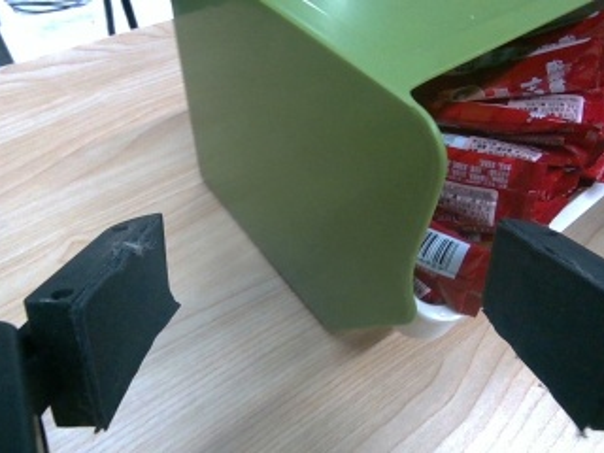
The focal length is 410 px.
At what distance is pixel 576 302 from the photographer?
7.5 centimetres

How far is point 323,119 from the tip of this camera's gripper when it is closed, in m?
0.037

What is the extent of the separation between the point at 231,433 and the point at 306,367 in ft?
0.136

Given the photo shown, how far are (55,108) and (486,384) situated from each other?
0.306 m

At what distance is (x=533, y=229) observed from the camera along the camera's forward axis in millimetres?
91

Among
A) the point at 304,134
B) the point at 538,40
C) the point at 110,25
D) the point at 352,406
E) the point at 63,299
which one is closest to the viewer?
the point at 63,299

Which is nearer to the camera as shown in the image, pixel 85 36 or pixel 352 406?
pixel 352 406

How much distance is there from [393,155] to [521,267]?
0.122 ft

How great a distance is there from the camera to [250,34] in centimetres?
12.6

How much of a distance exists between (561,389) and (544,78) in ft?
0.379

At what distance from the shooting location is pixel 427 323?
134 millimetres

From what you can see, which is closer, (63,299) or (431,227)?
(63,299)

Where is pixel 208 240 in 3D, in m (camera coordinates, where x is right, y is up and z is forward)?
(-0.050, -0.008, 0.218)

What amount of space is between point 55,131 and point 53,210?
70 mm

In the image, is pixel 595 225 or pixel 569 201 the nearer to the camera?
pixel 569 201

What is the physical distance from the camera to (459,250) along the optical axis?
12.5cm

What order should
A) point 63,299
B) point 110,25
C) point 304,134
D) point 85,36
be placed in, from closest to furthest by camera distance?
point 63,299
point 304,134
point 110,25
point 85,36

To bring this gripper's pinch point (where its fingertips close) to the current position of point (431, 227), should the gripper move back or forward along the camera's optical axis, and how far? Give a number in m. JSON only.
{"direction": "forward", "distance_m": 0.023}

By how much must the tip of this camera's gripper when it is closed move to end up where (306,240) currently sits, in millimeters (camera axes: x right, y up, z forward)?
(-5, 1, 50)

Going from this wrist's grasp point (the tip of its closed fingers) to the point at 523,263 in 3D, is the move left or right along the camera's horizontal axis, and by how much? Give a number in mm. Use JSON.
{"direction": "right", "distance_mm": 40}

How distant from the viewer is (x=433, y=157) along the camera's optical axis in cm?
8.9

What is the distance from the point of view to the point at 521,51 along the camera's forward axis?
150 millimetres

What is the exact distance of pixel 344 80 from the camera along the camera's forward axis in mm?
100

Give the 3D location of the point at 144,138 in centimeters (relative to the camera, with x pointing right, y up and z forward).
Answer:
(-10.3, 5.7, 26.2)

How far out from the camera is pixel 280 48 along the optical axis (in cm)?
11.6

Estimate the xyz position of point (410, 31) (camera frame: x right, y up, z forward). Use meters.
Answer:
(0.029, 0.052, 0.109)

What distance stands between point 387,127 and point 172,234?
0.507 ft
